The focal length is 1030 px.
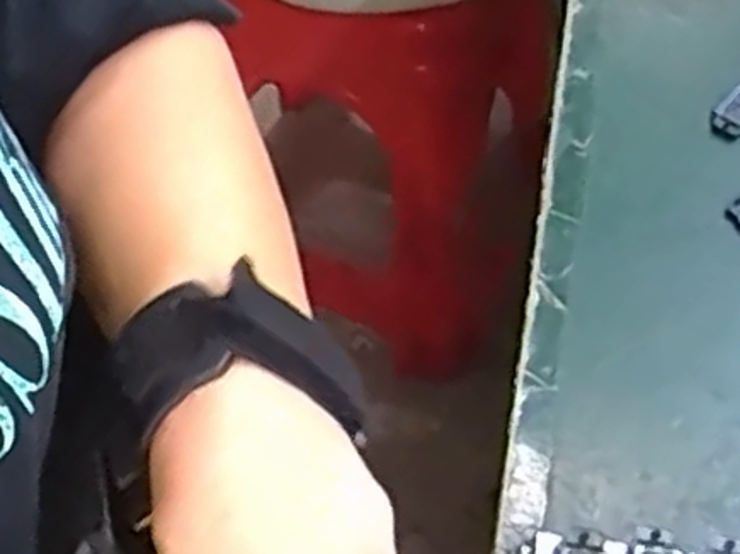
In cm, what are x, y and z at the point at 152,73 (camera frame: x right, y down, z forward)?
(-6.3, -5.8, 30.1)

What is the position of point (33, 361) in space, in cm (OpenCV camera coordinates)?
(-7.2, 1.8, 22.1)

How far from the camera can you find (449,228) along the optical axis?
93.4cm

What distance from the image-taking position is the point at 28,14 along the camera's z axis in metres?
0.28

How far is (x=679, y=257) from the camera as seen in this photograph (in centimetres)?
35.6

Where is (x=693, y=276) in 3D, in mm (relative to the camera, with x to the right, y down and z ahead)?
(109, 0, 352)

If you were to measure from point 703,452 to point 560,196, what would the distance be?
0.10 metres

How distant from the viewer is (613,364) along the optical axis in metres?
0.33

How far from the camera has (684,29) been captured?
41.0cm

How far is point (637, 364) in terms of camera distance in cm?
33.3

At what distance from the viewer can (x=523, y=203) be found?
2.886 ft

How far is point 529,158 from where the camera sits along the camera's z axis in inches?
33.57

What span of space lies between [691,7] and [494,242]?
0.50 m

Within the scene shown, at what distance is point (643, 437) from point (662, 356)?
0.03 meters

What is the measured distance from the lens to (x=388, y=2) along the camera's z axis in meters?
0.83

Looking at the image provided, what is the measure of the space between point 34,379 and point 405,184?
2.380 ft
